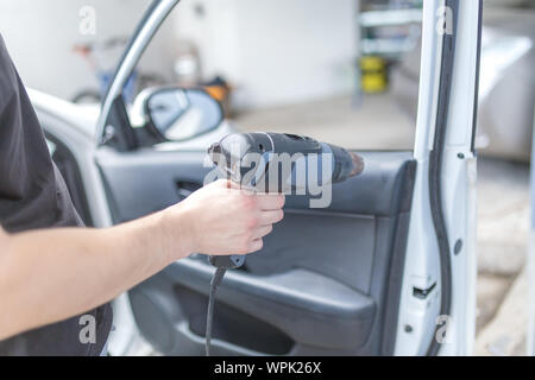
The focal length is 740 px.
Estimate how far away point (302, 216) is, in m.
1.623
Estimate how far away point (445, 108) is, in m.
1.417
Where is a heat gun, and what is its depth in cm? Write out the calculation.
Position in the image: (275, 177)
Edges: (206, 350), (308, 139)
Apparent size = sqrt((308 - 206)^2 + (350 - 139)^2) = 234 px
Physical size: about 38.8 cm
Distance from the camera = focal length * physical size / apparent size = 740 * 38.8 / 234 = 122.7 cm
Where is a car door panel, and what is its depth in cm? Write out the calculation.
Position in the image: (287, 272)
Edges: (113, 217), (398, 270)
Apparent size = sqrt((398 - 113)^2 + (270 - 217)^2) = 290 px
Physical size: about 64.4 cm
Distance from the camera = focal length * physical size / apparent size = 740 * 64.4 / 290 = 164.3 cm
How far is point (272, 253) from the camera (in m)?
1.683
